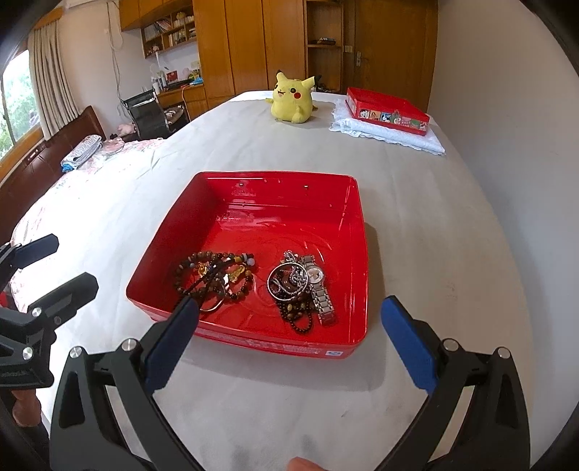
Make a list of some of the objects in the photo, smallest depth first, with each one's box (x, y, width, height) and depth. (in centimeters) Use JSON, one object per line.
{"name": "silver wristwatch", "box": [301, 255, 33, 69], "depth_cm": 23.8}
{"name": "brown beaded bracelet", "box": [276, 295, 37, 39], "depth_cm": 23.9}
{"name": "brown beaded bracelet", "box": [174, 251, 81, 61], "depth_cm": 26.9}
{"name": "red open box", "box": [126, 171, 242, 187], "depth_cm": 34.8}
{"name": "yellow Pikachu plush toy", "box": [266, 71, 52, 53], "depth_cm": 54.5}
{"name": "white folded cloth", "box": [329, 100, 116, 55], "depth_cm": 56.2}
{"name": "black office chair", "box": [123, 90, 49, 50], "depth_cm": 177.6}

